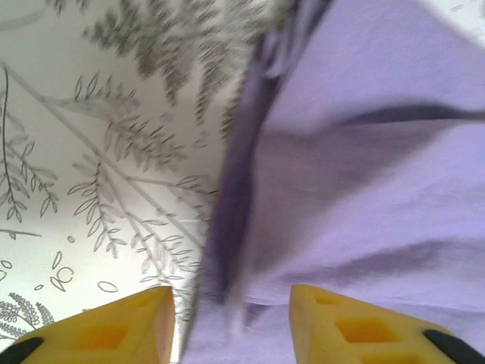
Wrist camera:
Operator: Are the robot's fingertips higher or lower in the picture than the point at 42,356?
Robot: higher
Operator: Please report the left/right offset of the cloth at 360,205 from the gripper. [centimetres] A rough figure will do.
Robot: right 6 cm
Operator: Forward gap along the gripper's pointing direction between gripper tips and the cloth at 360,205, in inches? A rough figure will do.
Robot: 2 in
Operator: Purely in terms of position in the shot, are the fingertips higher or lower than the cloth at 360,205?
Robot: lower
